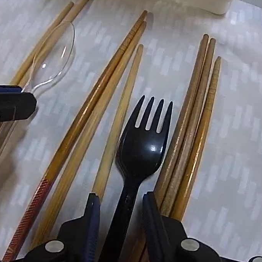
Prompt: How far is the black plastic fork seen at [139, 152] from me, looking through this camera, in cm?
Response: about 13.5 cm

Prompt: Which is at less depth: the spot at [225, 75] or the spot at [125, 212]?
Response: the spot at [125, 212]

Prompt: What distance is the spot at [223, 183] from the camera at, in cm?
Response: about 13.4 cm

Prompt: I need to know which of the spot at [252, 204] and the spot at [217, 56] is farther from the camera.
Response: the spot at [217, 56]

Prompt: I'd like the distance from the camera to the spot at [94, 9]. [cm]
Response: about 18.5 cm

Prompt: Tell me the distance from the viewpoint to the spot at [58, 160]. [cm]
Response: about 14.7 cm

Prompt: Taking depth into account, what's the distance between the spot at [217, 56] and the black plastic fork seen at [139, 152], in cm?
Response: about 9.1 cm

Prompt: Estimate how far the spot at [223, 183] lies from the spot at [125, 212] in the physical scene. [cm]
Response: about 6.2 cm

